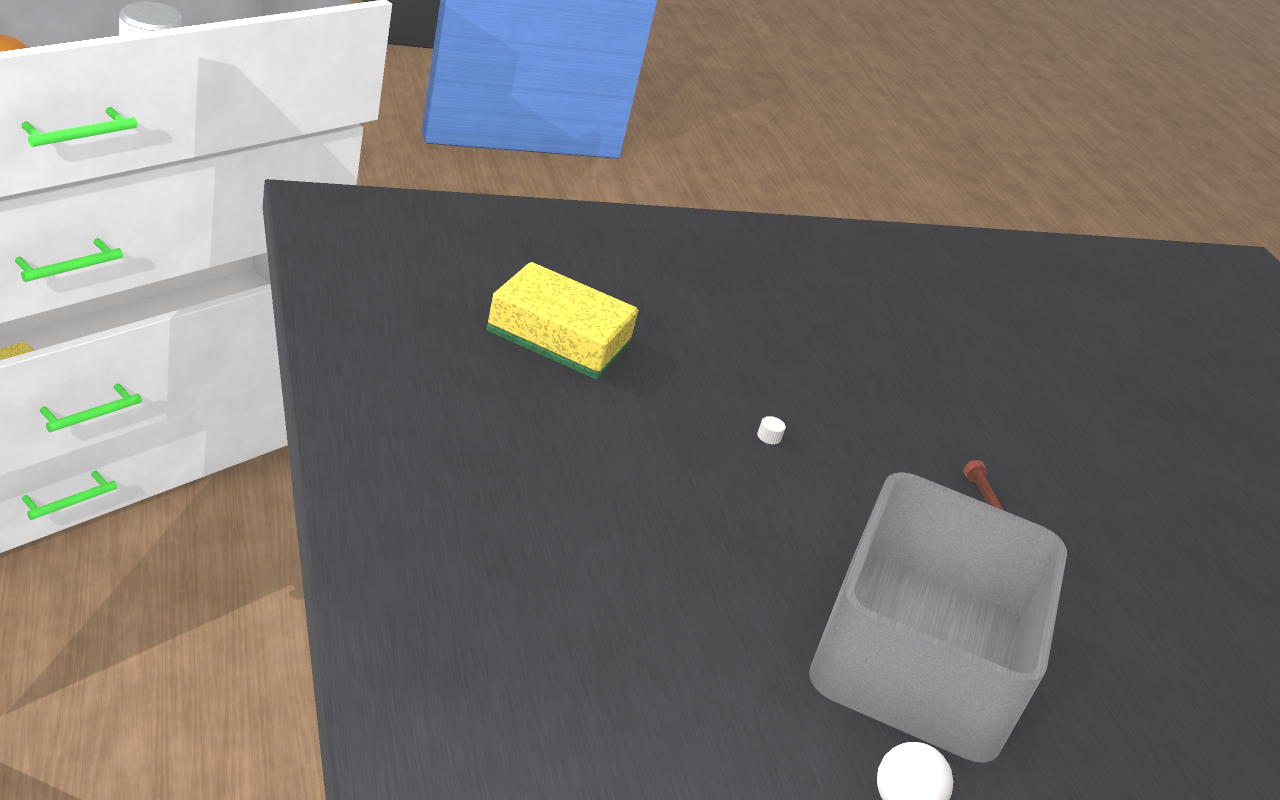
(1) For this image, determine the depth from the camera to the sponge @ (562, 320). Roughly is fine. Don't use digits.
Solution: One hundred centimetres.
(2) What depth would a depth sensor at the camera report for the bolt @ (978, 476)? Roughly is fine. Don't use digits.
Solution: One hundred one centimetres.
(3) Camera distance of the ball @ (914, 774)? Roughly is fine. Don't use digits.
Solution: Seventy-three centimetres.
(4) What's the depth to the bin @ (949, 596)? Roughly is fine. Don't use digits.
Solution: Ninety-one centimetres.
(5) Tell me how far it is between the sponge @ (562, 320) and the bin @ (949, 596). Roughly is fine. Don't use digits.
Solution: Thirty-three centimetres.
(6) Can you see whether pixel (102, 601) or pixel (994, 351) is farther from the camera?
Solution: Pixel (102, 601).
